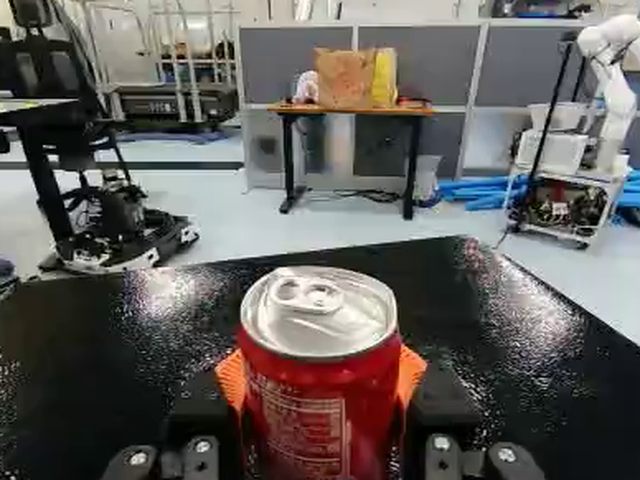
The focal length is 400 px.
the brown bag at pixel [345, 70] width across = 29.9 centimeters
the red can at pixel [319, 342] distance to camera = 12.1 centimeters
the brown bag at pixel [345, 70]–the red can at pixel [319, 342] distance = 241.0 centimeters
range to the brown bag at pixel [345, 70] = 220.1 centimeters
